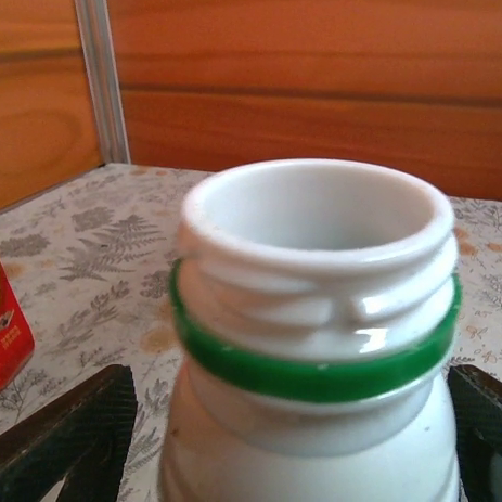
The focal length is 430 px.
How far into the scene is the white bottle, counting from the camera? Give it in cm. 6.1 cm
For alignment with the white bottle, what lateral step should the arm take? Give it in cm. Right: 0.7 cm
